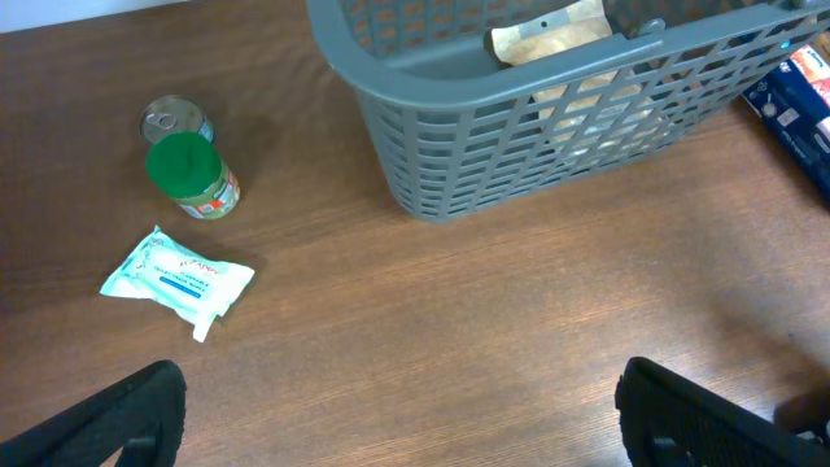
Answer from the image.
How far is the container seen at column 188, row 170 laterally from where the fingertips are?
A) 0.225 meters left
B) 0.225 meters right
-> A)
Compute the distance along the gripper's forward axis from the finger tips to the container seen at column 188, row 170.
A) 0.328 meters
B) 0.470 meters
-> A)
